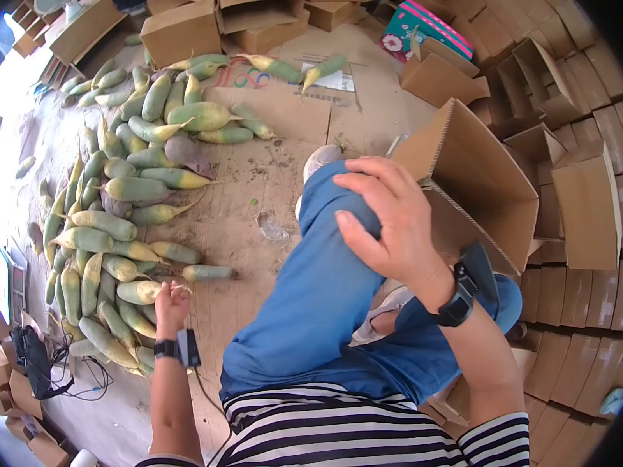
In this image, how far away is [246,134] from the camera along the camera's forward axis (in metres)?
0.643

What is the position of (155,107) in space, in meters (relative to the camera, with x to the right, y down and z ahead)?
(-0.452, -0.380, 0.525)

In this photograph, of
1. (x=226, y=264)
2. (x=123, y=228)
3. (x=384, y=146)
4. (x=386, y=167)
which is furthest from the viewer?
(x=384, y=146)

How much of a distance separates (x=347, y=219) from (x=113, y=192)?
58.3 cm

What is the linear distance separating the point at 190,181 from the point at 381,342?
635mm

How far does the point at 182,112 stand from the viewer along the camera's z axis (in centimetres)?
51.3

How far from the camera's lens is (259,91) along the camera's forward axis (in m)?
0.653

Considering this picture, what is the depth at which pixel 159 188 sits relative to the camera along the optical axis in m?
0.536

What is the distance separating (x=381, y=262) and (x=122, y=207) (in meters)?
0.647

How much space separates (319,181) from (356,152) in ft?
1.639

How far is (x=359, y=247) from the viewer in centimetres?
21.3

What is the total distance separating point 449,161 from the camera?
1.682ft

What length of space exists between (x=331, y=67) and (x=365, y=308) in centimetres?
81.6

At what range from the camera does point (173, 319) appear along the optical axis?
38.3 centimetres

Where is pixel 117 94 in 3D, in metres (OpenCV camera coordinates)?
(-0.715, -0.534, 0.561)

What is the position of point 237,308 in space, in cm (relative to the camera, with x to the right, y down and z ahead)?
(-20.8, 21.3, 63.7)

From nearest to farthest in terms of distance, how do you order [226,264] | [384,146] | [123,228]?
[123,228] < [226,264] < [384,146]

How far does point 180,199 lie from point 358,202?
0.607 m

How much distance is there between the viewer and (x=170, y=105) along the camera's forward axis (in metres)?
0.565

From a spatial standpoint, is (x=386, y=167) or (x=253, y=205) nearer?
(x=386, y=167)

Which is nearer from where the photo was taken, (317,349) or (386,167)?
(386,167)

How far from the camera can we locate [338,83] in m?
0.752

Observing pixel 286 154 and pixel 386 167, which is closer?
pixel 386 167
